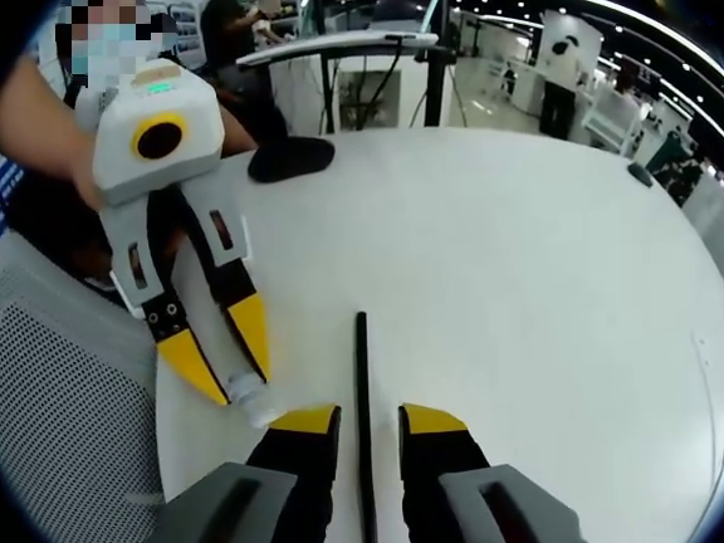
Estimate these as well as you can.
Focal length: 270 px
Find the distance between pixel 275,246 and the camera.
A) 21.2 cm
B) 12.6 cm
A
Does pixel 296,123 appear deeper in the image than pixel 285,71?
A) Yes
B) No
A
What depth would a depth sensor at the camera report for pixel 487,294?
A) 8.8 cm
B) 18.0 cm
B
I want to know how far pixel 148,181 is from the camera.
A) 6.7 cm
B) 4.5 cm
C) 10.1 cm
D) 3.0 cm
C
